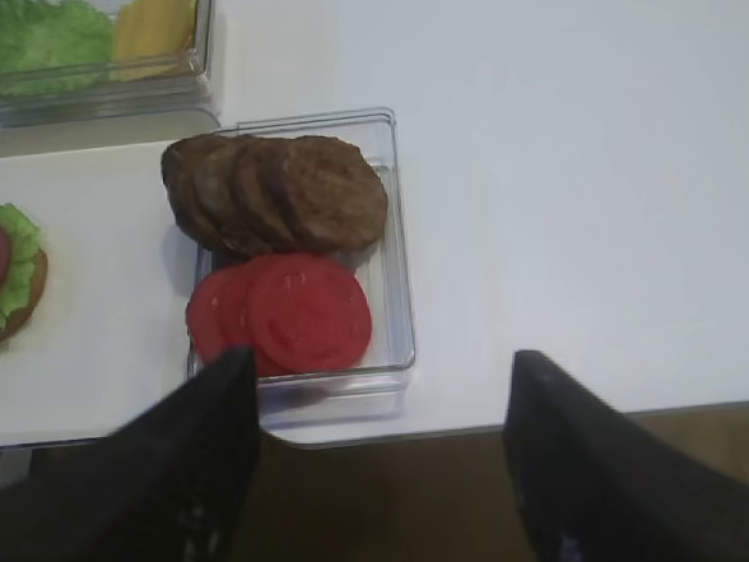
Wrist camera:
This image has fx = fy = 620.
The red tomato slice located at (311, 319) sits on which side of the fingers, left or right? Return JSON. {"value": "left"}
Work out how far left or right the ruffled green lettuce located at (26, 236) is from the claw. Give it in millimeters. Return JSON. Positive means right. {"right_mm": -247}
Please tell me the depth of the ruffled green lettuce located at (26, 236) as seen from the camera. Give it in millimeters. Return JSON. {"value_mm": 438}
